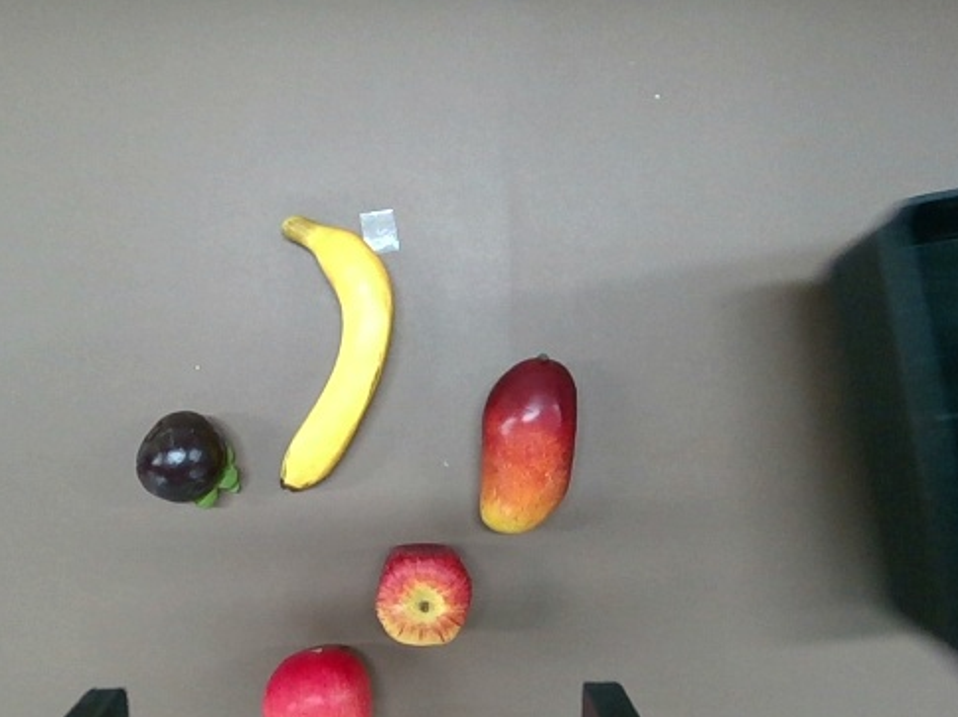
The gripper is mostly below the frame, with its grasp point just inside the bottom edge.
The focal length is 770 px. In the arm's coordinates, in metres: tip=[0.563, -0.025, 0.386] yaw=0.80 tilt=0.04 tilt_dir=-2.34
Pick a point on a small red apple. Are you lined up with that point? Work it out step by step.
Small red apple: at (427, 587)
Spot straight below the gripper: (414, 451)
Gap right in the picture: about 0.009 m
Gap up in the picture: about -0.082 m
Picture right, in the arm's axes = (cos(yaw), sin(yaw)) = (cos(0.80), sin(0.80)) = (0.697, 0.717)
Picture up, in the arm's axes = (-sin(yaw), cos(yaw)) = (-0.717, 0.697)
Move = gap right * picture right + gap up * picture up = 0.009 * (0.697, 0.717) + (-0.082) * (-0.717, 0.697) = (0.065, -0.051) m
Goal = tip + move = (0.563, -0.025) + (0.065, -0.051) = (0.628, -0.076) m
Distance to move = sqrt(0.065^2 + (-0.051)^2) = 0.083 m
Lined up (within 0.02 m)? 0.083 >= 0.02, so no
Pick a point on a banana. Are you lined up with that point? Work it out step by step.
Banana: at (356, 275)
Spot straight below the gripper: (414, 451)
Gap right in the picture: about -0.035 m
Gap up in the picture: about 0.124 m
Picture right, in the arm's axes = (cos(yaw), sin(yaw)) = (cos(0.80), sin(0.80)) = (0.697, 0.717)
Picture up, in the arm's axes = (-sin(yaw), cos(yaw)) = (-0.717, 0.697)
Move = gap right * picture right + gap up * picture up = -0.035 * (0.697, 0.717) + 0.124 * (-0.717, 0.697) = (-0.113, 0.061) m
Goal = tip + move = (0.563, -0.025) + (-0.113, 0.061) = (0.450, 0.036) m
Distance to move = sqrt((-0.113)^2 + 0.061^2) = 0.128 m
Lined up (within 0.02 m)? 0.128 >= 0.02, so no
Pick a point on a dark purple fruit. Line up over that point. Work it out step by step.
Dark purple fruit: at (186, 463)
Spot straight below the gripper: (414, 451)
Gap right in the picture: about -0.149 m
Gap up in the picture: about 0.001 m
Picture right, in the arm's axes = (cos(yaw), sin(yaw)) = (cos(0.80), sin(0.80)) = (0.697, 0.717)
Picture up, in the arm's axes = (-sin(yaw), cos(yaw)) = (-0.717, 0.697)
Move = gap right * picture right + gap up * picture up = -0.149 * (0.697, 0.717) + 0.001 * (-0.717, 0.697) = (-0.105, -0.106) m
Goal = tip + move = (0.563, -0.025) + (-0.105, -0.106) = (0.458, -0.131) m
Distance to move = sqrt((-0.105)^2 + (-0.106)^2) = 0.149 m
Lined up before moving (within 0.02 m)? 0.149 >= 0.02, so no
